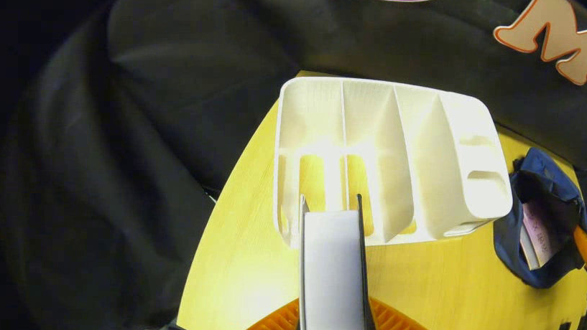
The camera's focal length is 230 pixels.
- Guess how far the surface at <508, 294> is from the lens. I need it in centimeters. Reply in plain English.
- The distance between the lens and the surface at <508, 294> is 26.0cm.
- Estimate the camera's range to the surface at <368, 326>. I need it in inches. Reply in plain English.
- In camera coordinates, the surface at <368, 326> has a depth of 3.1in.
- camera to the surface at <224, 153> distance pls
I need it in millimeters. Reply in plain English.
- The camera is separated from the surface at <224, 153> by 688mm.
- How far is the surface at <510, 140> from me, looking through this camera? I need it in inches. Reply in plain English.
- The camera sees the surface at <510, 140> at a depth of 18.3in.
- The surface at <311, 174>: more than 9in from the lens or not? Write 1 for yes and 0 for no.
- 1
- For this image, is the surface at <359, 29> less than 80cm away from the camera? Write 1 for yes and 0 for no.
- 1
